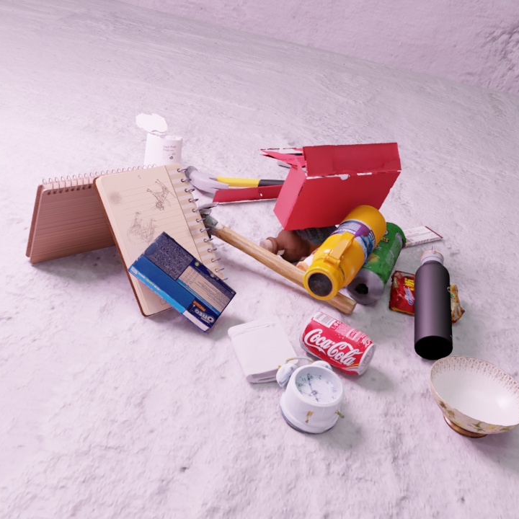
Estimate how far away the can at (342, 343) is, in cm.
99.6
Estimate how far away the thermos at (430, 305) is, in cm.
112.9
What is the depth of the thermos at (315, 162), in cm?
164.0
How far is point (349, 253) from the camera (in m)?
1.084
